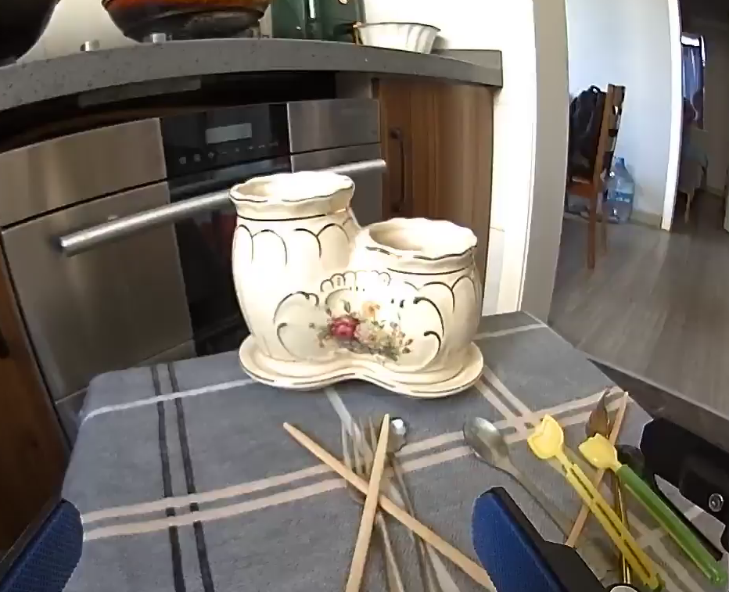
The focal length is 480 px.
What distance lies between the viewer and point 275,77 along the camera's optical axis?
2.129 feet

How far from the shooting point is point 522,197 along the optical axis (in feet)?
3.564

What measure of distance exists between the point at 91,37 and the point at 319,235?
92.9 centimetres

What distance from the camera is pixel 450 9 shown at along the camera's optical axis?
1013 millimetres

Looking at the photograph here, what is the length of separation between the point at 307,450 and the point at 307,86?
58.1 centimetres

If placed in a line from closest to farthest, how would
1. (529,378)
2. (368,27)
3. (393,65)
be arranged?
(529,378) < (393,65) < (368,27)

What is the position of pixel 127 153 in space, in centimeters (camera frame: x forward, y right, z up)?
(45.8, -24.5, 16.1)

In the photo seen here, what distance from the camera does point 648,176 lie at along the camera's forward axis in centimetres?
298.2

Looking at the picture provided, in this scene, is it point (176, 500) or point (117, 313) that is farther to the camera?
point (117, 313)

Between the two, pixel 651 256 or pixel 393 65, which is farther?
pixel 651 256

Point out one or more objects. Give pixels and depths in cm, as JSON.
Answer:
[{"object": "cream double-pot ceramic holder", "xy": [356, 294], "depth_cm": 31.0}, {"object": "grey plaid cloth", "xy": [199, 552], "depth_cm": 21.5}]

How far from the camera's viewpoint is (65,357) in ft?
1.485

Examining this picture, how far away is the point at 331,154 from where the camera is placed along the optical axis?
27.37 inches

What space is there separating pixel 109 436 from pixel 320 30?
1092mm

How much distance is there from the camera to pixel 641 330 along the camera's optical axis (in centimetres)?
157.0

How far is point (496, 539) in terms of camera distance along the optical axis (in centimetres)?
9.5

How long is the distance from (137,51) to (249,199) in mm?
272

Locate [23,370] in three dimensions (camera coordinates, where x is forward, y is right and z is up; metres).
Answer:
(0.411, -0.356, -0.069)
